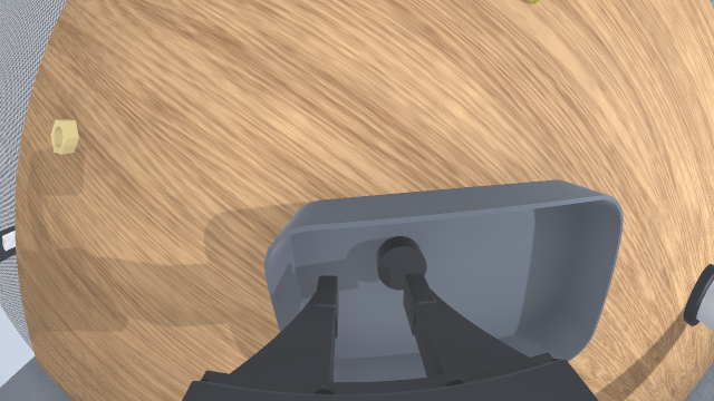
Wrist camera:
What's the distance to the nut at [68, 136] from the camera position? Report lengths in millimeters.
Roughly 133 mm from the viewpoint.
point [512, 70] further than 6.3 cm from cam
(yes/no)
Yes
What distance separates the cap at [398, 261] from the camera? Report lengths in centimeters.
Estimated at 14.1 cm.
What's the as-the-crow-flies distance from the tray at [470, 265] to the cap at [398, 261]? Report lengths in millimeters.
49 mm or so.
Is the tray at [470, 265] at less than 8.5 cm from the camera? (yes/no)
No
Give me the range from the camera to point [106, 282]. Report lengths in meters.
I'd estimate 0.173 m.
